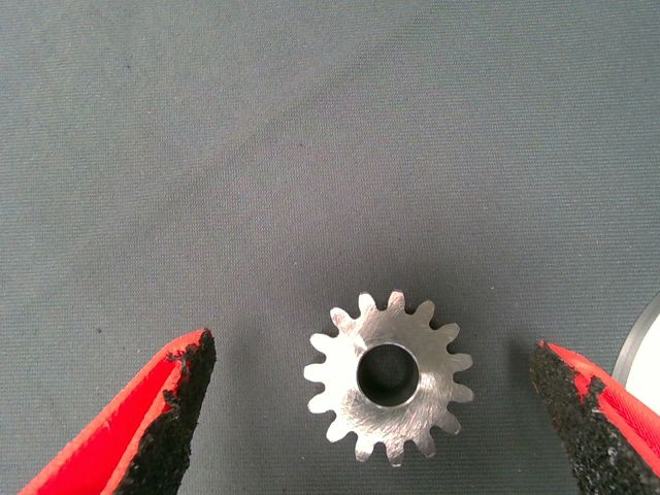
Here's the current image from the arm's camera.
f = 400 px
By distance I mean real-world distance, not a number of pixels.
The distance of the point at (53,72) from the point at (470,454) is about 0.185 meters.
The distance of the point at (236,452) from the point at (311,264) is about 0.060 meters.
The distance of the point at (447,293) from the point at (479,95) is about 0.067 meters.
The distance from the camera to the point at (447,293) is 0.122 meters.
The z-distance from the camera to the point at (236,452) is 0.117 meters.
